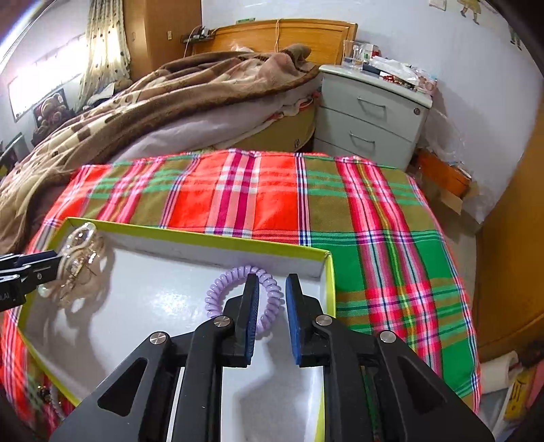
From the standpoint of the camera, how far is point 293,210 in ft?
0.65

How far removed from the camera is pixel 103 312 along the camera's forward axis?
0.12 metres

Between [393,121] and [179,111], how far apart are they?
642 mm

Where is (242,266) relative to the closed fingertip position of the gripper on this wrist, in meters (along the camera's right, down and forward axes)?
(-0.022, -0.008, 0.023)

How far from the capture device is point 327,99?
639mm

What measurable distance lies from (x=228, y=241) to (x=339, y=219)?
10.8cm

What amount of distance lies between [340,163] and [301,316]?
227 millimetres

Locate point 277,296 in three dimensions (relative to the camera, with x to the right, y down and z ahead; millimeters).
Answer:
(5, 47, 141)

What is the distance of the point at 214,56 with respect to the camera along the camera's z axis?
2.971 ft

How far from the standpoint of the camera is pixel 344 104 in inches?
24.13

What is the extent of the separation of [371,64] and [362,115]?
0.29m

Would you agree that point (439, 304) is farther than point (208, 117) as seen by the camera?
No

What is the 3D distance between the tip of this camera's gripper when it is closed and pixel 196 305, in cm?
5.9

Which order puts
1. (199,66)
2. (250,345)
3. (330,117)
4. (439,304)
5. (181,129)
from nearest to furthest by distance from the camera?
(250,345) < (439,304) < (181,129) < (330,117) < (199,66)

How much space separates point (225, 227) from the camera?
0.605 feet

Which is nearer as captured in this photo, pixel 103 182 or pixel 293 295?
pixel 293 295

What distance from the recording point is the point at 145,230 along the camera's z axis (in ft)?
0.48

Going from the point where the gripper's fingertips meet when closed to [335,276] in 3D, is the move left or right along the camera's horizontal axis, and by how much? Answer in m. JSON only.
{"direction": "right", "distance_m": 0.051}

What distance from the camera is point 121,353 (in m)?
0.11

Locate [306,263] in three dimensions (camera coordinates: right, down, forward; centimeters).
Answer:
(2.5, 2.4, 14.3)

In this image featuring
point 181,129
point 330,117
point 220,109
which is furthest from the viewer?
point 330,117

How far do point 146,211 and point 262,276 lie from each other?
0.479 feet

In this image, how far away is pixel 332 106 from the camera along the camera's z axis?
648 millimetres

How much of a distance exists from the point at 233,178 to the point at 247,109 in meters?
0.40

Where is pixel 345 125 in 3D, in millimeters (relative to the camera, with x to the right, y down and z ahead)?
(275, -376, 664)

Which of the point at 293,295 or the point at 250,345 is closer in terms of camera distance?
the point at 250,345

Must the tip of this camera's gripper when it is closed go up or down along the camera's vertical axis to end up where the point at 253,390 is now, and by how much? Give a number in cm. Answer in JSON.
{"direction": "down", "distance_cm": 6.5}
